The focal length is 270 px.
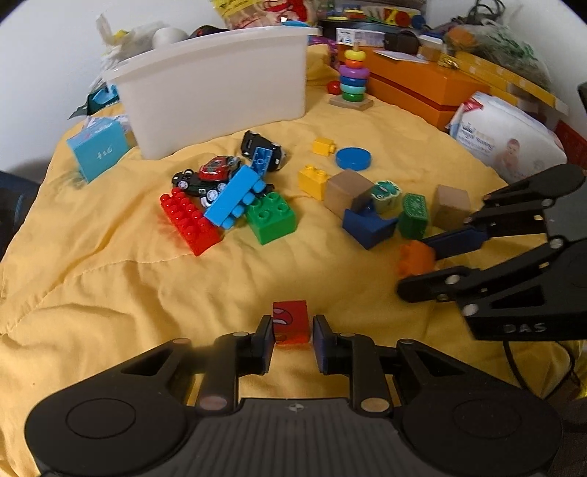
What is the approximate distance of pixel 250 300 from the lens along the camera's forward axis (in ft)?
0.580

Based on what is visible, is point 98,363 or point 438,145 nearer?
point 98,363

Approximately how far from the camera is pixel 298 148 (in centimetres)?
29.9

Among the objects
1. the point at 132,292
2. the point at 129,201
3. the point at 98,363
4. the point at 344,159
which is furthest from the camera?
the point at 344,159

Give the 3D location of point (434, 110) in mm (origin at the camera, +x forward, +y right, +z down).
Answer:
(321, 210, -223)

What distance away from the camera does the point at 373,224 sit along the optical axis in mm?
193

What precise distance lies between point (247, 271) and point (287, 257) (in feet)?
0.100

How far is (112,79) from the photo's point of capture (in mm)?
197

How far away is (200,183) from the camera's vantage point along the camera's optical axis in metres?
0.237

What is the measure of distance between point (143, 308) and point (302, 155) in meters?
0.226

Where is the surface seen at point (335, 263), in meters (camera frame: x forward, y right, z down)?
(0.194, 0.031, 0.001)

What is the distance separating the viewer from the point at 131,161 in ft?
0.983

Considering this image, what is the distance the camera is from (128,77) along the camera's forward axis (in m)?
0.206

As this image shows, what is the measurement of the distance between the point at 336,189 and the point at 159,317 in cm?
16.1

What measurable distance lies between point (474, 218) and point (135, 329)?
0.231m

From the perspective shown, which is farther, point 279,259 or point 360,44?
point 360,44

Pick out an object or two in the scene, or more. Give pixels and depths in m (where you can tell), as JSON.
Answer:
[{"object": "orange box", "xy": [422, 86], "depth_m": 0.318}, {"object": "ring stacker", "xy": [352, 79]}, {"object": "blue carton", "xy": [97, 149], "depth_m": 0.283}, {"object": "yellow cloth", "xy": [110, 279], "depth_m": 0.182}, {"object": "red printed block", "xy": [291, 322], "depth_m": 0.147}, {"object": "white bin", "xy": [220, 92], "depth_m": 0.278}]

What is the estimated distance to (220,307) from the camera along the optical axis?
174mm
